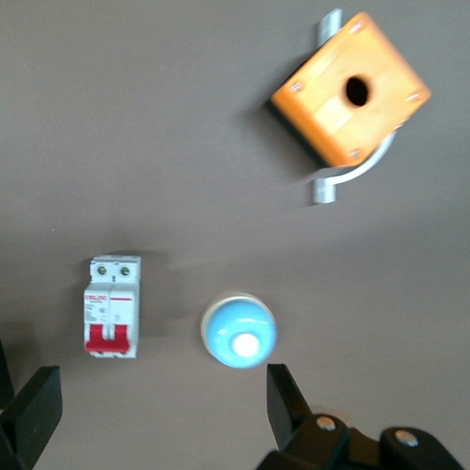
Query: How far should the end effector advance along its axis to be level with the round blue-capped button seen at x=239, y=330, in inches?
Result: ~5.4 in
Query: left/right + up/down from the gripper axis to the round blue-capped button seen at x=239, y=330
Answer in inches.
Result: Right: 2.1 in; down: 1.3 in
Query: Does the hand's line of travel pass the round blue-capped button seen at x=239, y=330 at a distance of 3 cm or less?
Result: No
